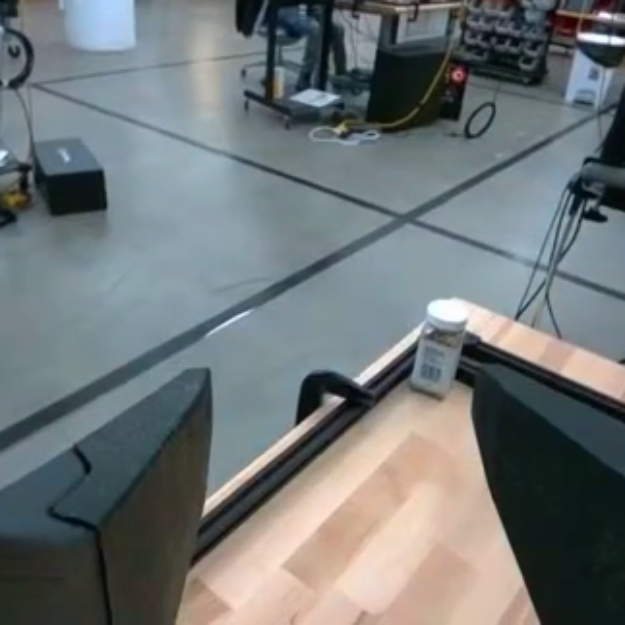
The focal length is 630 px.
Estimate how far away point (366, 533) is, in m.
0.556
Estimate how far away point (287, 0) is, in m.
4.524
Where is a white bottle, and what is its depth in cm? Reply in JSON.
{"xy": [440, 345], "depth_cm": 69.7}
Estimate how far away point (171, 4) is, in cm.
707.1
